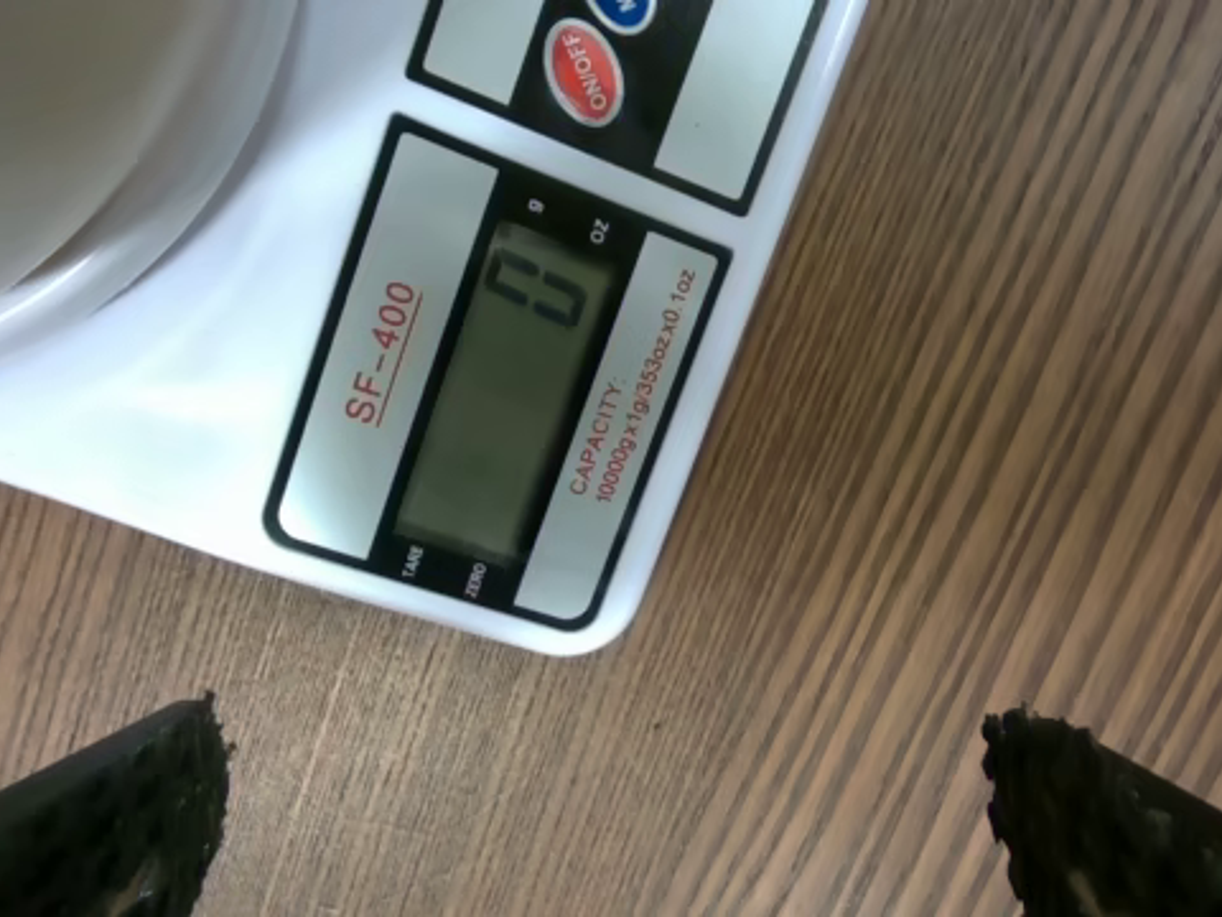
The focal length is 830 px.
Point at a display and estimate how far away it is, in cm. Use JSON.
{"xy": [500, 421], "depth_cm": 13.1}
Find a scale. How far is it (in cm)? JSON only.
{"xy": [385, 398], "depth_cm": 12.8}
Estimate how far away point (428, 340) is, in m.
0.127
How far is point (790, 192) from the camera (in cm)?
13.2
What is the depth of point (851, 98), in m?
0.145
